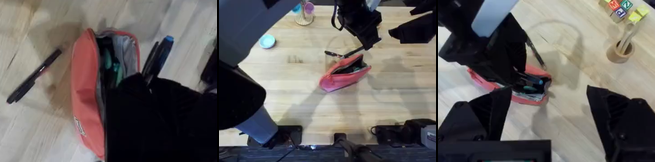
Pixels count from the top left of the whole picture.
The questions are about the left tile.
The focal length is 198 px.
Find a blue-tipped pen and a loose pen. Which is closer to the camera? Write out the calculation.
Blue-tipped pen: at (160, 56), depth ≈ 19.0 cm
Loose pen: at (34, 75), depth ≈ 35.0 cm
Compare the depths: 19.0 < 35.0
Closer to the camera: blue-tipped pen
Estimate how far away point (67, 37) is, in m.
0.36
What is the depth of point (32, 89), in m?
0.36
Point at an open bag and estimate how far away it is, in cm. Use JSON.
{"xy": [89, 91], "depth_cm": 31.6}
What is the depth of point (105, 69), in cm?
36.5
